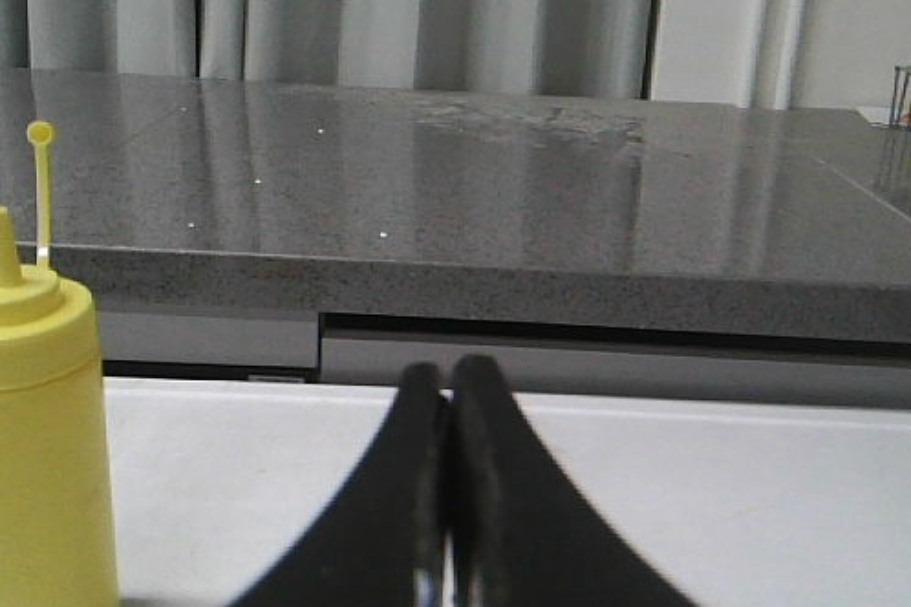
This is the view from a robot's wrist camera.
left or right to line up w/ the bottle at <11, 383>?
left
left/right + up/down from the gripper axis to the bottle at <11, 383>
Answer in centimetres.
left by 16.1 cm, down by 11.1 cm
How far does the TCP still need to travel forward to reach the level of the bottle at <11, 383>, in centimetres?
18.1 cm
